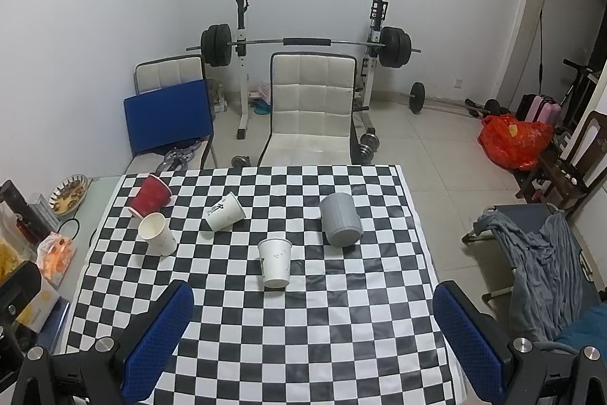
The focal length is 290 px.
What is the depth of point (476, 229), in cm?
134.3
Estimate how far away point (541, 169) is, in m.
1.69
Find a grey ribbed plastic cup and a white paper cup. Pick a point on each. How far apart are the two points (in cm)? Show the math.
Grey ribbed plastic cup: at (341, 220), depth ≈ 62.8 cm
White paper cup: at (275, 268), depth ≈ 55.8 cm
Gap in the image plane ≈ 16.3 cm
Depth gap = 62.8 - 55.8 = 7.0 cm
Straight-line distance = √(gap in the image plane² + depth gap²) = √(16.3² + 7.0²) = 17.7 cm
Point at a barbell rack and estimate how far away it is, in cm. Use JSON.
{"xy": [306, 42], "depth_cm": 181.6}
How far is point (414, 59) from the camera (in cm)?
229.0
